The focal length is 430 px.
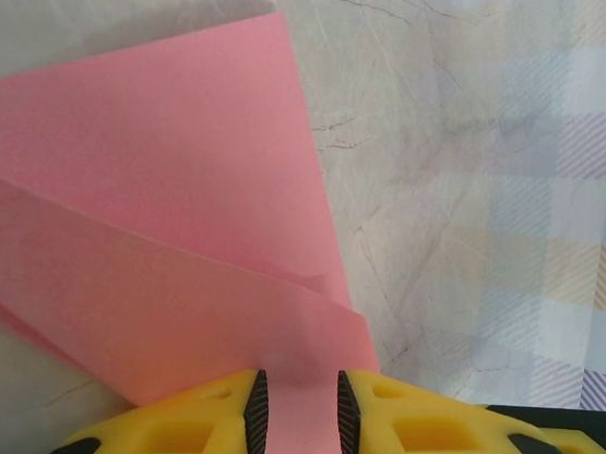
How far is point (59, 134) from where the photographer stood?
6.2 cm

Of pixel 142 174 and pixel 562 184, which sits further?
pixel 562 184

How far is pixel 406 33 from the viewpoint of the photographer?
0.430ft

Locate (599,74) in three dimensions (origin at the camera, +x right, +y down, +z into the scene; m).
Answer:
(0.265, -0.136, 0.381)

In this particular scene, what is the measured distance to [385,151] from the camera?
5.12 inches

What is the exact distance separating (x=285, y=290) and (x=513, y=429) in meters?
0.052

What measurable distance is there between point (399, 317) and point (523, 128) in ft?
0.476

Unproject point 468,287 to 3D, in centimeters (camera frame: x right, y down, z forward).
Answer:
(7.6, 2.8, 19.7)

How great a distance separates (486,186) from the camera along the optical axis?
0.651ft

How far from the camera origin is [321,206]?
10.9cm

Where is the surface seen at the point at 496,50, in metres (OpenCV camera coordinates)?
(0.085, -0.078, 0.189)

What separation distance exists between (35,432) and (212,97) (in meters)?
0.063

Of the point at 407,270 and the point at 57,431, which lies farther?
the point at 407,270

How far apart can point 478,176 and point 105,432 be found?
0.175 m

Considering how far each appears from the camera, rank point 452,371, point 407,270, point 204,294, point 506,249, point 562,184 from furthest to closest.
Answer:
point 562,184 → point 506,249 → point 452,371 → point 407,270 → point 204,294

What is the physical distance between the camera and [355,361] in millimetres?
128

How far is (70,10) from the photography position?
0.062 m

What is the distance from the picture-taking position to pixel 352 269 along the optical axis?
124 mm

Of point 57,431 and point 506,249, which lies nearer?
point 57,431

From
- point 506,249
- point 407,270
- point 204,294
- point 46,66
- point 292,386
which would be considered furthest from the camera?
point 506,249

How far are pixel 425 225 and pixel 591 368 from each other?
568 mm

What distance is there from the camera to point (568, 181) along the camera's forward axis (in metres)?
0.334
